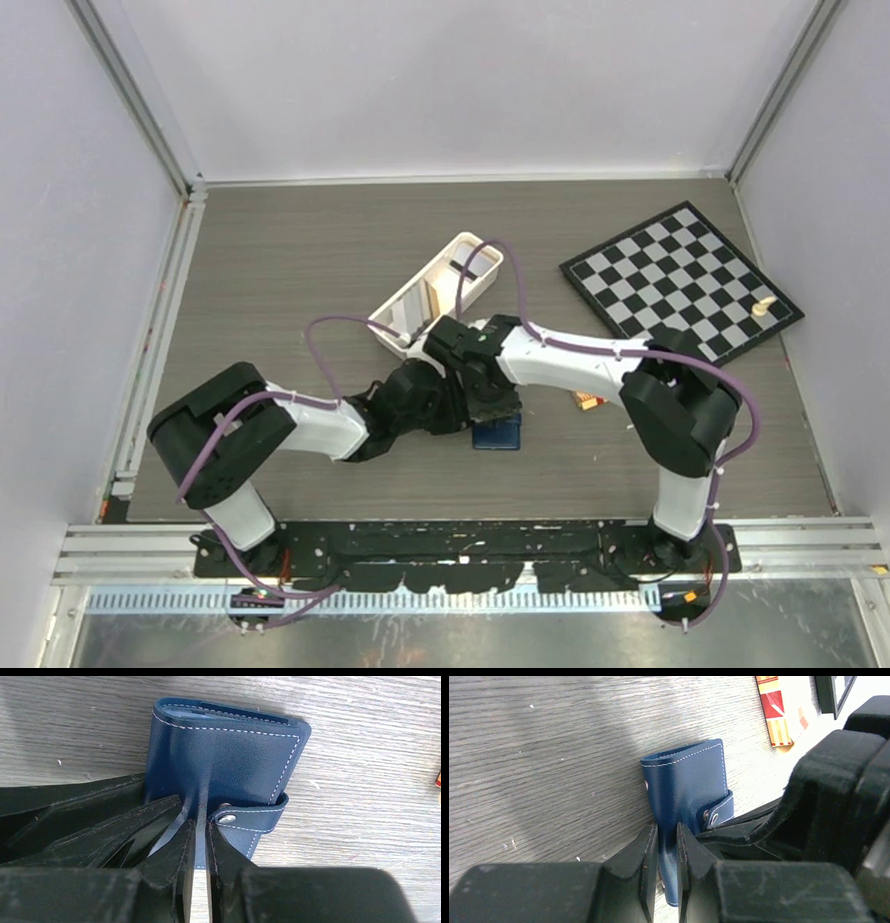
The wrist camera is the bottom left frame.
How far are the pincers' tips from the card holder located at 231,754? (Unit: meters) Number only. 0.050
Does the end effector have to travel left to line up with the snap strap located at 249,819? no
